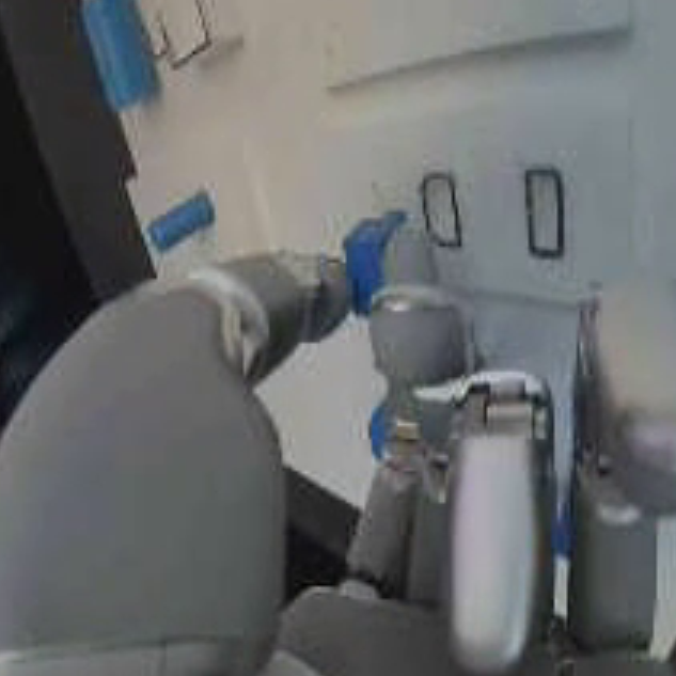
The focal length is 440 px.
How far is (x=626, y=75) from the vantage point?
9.6cm

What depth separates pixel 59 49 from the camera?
1.117ft

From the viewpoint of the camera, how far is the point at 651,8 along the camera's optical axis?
0.084 m

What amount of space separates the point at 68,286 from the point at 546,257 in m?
0.712

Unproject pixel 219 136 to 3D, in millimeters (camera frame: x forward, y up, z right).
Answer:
(224, 89, -65)

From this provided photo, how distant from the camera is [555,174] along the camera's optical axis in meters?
0.120

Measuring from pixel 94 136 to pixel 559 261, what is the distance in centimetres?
40.0

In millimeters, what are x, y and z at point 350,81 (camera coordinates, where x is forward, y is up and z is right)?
(151, 76, 5)

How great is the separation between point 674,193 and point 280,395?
0.874 feet

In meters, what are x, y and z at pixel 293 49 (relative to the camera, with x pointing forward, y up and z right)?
(0.167, 0.096, -0.018)

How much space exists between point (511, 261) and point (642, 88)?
62 millimetres

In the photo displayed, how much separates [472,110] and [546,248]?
4.3 centimetres

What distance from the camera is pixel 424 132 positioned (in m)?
0.145

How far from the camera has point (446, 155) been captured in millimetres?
142

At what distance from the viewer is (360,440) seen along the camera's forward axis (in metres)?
0.274

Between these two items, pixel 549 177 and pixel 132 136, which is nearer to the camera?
pixel 549 177

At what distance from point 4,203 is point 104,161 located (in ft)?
1.112

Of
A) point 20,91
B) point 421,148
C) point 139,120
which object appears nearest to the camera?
point 421,148

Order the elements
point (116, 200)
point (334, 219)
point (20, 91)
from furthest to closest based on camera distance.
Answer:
point (20, 91)
point (116, 200)
point (334, 219)

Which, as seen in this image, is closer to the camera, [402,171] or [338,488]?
[402,171]

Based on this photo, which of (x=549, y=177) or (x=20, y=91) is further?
(x=20, y=91)

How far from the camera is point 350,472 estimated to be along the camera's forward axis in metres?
0.302

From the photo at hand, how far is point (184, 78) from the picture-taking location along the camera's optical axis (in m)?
0.224
